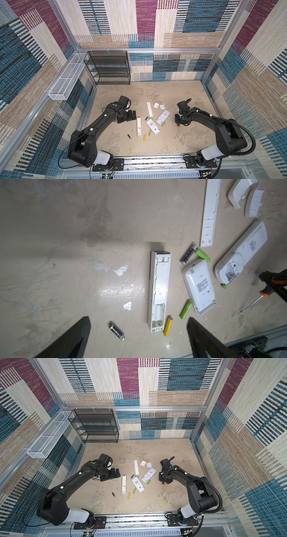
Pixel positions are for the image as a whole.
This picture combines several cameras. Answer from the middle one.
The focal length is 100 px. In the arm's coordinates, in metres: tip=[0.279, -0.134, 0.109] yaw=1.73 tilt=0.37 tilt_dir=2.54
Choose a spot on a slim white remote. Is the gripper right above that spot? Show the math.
Slim white remote: at (158, 290)
Spot straight below the gripper: (123, 284)
Error right in the picture ≈ 0.059 m
Error up in the picture ≈ -0.009 m
Picture right, in the arm's axes = (cos(yaw), sin(yaw)) = (cos(1.73), sin(1.73)) = (-0.159, 0.987)
Picture up, in the arm's axes = (-sin(yaw), cos(yaw)) = (-0.987, -0.159)
Move = error right · picture right + error up · picture up = 0.059 · (-0.159, 0.987) + (-0.009) · (-0.987, -0.159) = (0.000, 0.060) m
New position = tip + move = (0.279, -0.134) + (0.000, 0.060) = (0.279, -0.074) m
Distance to move = √(0.000² + 0.060²) = 0.060 m
Lined up (within 0.02 m)? 0.060 ≥ 0.02, so no
